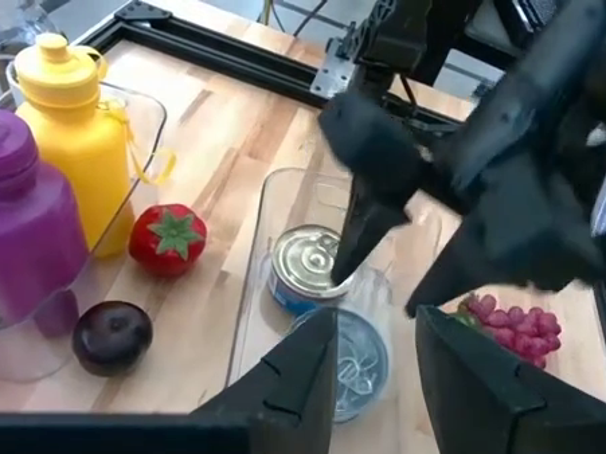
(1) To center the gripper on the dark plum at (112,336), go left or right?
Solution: Easy: left.
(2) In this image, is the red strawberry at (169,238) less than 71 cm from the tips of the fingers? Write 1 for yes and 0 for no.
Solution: 1
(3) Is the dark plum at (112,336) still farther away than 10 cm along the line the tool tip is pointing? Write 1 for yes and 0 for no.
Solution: 1
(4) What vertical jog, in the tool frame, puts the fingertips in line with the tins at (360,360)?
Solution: The up/down move of the end effector in its own frame that lines it up with the tins at (360,360) is 14.8 cm down.
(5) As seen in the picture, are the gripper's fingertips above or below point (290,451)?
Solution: In the picture, the gripper's fingertips are above point (290,451).
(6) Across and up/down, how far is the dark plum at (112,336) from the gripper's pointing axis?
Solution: To line the gripper up with the dark plum at (112,336) in its own frame, it should move 18.0 cm to the left and 11.7 cm down.
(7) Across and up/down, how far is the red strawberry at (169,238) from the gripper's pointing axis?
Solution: Move 16.0 cm to the left and 6.8 cm down.
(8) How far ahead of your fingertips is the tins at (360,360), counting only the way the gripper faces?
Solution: 19.8 cm or so.
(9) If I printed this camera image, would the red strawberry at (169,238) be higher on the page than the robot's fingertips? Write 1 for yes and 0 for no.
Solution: 1.
